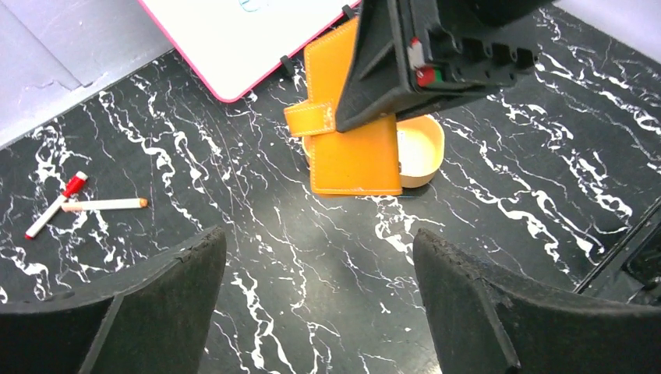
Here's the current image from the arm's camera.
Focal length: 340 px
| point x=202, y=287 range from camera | 118 mm |
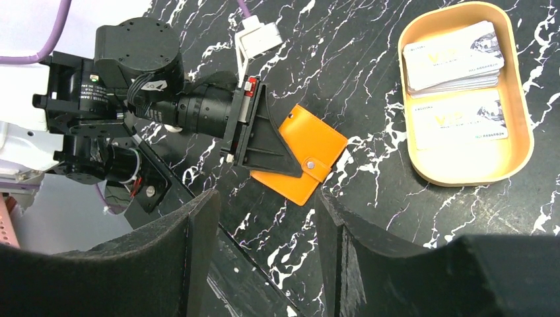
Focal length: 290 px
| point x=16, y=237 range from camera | 676 mm |
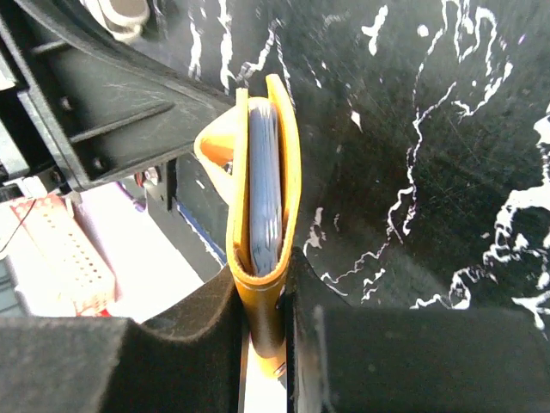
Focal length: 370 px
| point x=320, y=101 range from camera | 170 mm |
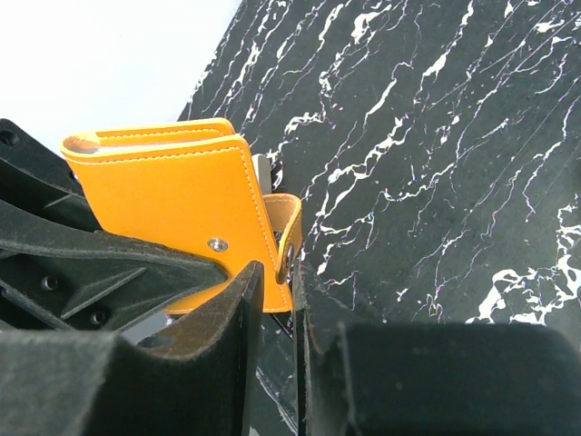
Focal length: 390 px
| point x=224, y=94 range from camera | 634 mm |
